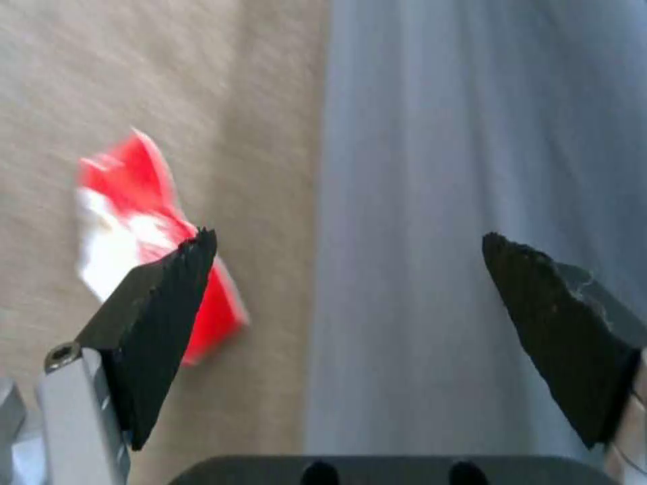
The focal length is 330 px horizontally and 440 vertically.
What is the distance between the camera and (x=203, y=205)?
343 millimetres

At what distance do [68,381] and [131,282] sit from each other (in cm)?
2.9

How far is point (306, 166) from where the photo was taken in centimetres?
42.0

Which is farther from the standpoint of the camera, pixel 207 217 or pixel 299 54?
pixel 299 54

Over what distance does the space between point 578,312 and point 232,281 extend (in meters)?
0.300

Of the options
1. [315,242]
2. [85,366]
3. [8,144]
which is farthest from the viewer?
[315,242]

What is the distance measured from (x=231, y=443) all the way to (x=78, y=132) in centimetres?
25.8

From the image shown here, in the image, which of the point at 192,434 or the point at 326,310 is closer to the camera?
the point at 192,434

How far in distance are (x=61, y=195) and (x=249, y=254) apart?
6.66 inches

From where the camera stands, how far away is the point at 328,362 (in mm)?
333

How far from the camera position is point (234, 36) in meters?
0.418

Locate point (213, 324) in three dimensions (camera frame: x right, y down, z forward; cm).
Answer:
(-9.7, 5.4, 28.6)

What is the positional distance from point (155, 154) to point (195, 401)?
0.174 m

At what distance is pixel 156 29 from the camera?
36.8 centimetres

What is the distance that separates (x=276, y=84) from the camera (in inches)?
16.95

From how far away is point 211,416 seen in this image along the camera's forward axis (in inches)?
11.70

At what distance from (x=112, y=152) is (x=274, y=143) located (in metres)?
0.171

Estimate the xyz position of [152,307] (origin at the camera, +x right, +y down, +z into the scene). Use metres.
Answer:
(-0.044, 0.013, 0.083)

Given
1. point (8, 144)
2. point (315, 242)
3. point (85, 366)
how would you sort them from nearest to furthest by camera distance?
point (85, 366) < point (8, 144) < point (315, 242)

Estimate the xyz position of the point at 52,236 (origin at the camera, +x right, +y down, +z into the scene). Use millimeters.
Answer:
(-229, -3, 273)

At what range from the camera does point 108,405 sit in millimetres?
68

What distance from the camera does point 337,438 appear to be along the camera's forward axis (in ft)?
0.954

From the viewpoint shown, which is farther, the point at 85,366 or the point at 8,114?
the point at 8,114
